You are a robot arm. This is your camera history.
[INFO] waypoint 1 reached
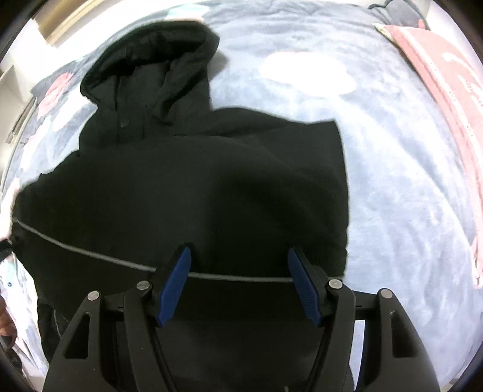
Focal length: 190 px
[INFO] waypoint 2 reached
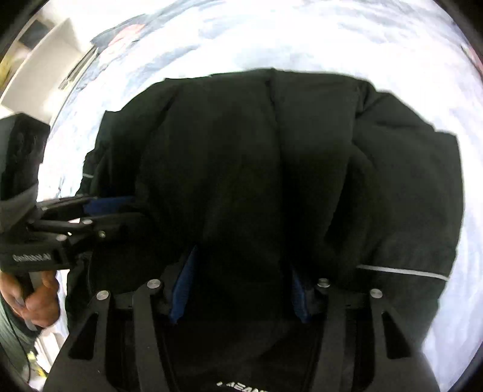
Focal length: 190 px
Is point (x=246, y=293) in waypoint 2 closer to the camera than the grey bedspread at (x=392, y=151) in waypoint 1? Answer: yes
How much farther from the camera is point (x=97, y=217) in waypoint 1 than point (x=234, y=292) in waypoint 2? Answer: 0.042 m
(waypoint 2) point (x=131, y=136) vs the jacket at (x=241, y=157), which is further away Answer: point (x=131, y=136)
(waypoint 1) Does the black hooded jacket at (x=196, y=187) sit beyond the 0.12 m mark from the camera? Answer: yes
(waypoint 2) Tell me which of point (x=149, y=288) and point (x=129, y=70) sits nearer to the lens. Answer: point (x=149, y=288)
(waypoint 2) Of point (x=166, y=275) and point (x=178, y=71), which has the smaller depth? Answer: point (x=166, y=275)
